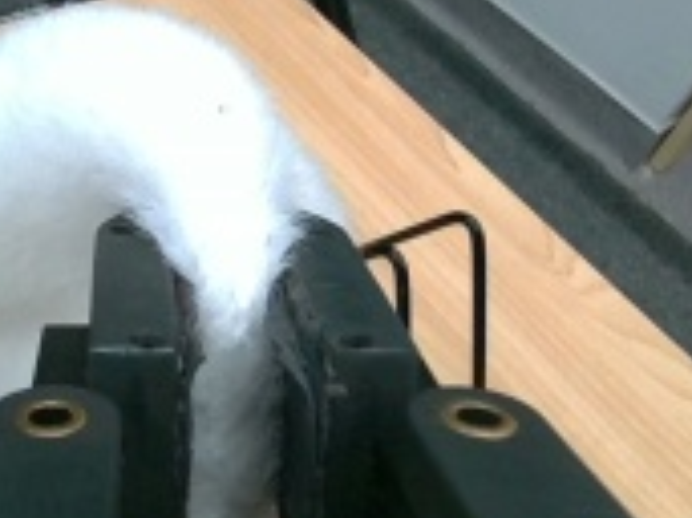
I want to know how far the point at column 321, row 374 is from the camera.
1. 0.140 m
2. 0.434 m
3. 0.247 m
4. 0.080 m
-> 4
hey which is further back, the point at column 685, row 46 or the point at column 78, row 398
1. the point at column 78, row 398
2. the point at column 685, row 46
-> 2
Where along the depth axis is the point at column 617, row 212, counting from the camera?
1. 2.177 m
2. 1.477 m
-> 2
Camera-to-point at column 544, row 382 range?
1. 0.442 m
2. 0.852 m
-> 1
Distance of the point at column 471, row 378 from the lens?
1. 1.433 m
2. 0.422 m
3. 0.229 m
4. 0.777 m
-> 2
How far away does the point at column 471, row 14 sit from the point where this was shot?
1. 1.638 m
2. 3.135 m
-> 1
